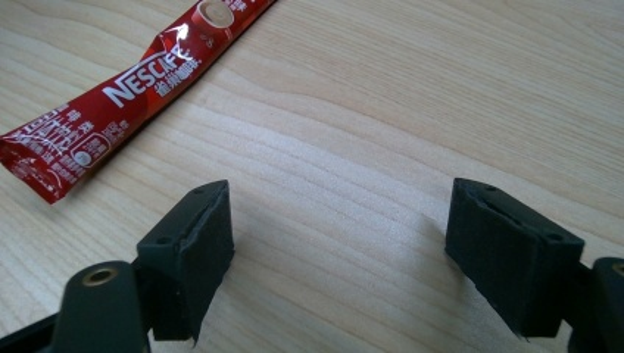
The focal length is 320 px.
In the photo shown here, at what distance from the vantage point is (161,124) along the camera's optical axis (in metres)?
0.133

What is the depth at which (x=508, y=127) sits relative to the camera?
0.132m

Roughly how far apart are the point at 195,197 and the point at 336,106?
0.077m

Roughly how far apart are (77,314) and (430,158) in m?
0.116

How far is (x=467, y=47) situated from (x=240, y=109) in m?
0.112

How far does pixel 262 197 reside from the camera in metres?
0.118

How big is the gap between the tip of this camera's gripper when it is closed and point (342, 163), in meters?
0.017

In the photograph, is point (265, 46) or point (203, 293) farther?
point (265, 46)

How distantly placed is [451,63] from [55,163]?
16.5 centimetres

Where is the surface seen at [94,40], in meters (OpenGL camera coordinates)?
(-0.106, 0.066, -0.155)

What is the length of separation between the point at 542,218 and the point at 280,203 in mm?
78

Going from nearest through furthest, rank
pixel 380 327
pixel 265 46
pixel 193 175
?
pixel 380 327, pixel 193 175, pixel 265 46

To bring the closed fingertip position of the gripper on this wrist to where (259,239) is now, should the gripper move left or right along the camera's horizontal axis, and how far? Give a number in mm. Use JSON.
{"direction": "left", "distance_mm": 27}

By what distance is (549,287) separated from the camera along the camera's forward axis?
0.063m

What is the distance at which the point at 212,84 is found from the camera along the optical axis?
14.3cm

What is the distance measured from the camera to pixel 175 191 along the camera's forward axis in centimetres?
11.9

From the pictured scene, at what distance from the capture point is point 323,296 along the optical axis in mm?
103

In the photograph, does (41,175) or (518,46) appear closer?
(41,175)

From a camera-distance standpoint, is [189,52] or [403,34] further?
[403,34]

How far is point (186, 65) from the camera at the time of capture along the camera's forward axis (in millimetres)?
135

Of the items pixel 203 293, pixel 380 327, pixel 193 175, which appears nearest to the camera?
pixel 203 293

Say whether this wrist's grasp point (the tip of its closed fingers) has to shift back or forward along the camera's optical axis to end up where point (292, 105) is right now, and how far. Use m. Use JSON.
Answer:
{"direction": "forward", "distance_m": 0.024}

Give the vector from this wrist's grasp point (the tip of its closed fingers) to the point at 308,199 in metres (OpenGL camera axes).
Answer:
(-0.010, -0.002, -0.006)

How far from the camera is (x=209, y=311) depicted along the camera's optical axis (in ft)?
0.334

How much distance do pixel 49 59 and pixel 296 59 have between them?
4.55 inches

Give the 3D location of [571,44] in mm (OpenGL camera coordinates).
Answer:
(126, 64, -154)

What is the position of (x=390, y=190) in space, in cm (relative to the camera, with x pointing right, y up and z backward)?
(3.0, -0.5, -12.0)
